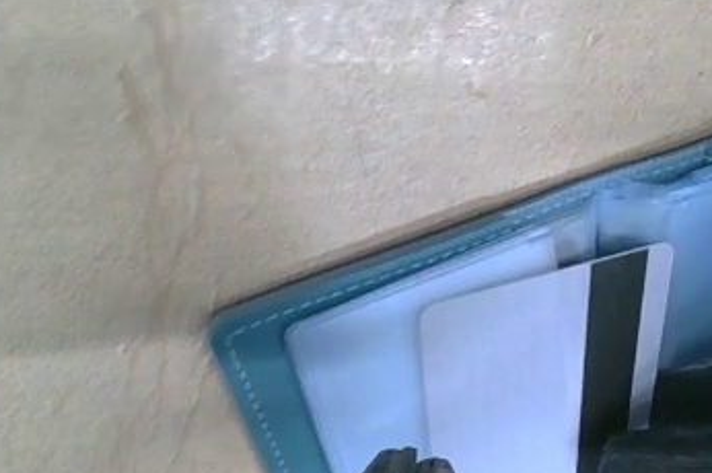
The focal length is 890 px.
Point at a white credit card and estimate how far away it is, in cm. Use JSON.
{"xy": [542, 344], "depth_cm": 17.8}
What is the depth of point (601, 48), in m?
0.154
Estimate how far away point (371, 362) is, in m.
0.166
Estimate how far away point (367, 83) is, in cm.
14.1
